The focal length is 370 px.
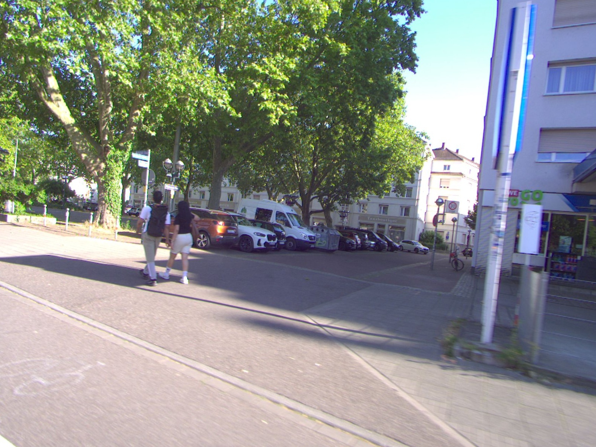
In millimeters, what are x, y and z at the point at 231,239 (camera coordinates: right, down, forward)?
(-2822, 658, 15370)

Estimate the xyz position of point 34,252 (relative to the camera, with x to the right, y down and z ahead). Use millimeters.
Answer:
(-7299, 773, 9933)

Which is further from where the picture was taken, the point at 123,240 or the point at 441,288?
the point at 123,240

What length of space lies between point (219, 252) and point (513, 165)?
1232cm

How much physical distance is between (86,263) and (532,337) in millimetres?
9293

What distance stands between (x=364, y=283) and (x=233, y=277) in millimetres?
4042

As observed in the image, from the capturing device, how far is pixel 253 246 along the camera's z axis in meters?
16.2

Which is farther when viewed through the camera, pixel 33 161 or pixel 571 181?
pixel 33 161

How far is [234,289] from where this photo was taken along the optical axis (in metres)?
7.68

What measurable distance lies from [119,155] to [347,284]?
1355cm

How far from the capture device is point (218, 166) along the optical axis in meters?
24.8

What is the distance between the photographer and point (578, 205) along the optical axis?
51.5 ft

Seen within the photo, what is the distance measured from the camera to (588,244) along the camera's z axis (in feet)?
61.4

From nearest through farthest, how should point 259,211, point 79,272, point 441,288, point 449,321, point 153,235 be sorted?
point 449,321
point 153,235
point 79,272
point 441,288
point 259,211

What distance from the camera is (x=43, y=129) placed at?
21.6 metres

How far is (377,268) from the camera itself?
1711cm

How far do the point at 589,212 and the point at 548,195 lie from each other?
1.56m

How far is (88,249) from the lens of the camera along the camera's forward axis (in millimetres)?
11438

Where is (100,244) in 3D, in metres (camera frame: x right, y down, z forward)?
(-7.05, 0.74, 12.90)

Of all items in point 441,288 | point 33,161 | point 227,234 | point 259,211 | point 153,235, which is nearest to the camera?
point 153,235

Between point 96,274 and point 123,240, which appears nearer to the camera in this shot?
point 96,274

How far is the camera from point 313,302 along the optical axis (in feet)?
23.7

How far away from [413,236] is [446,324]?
55.6m
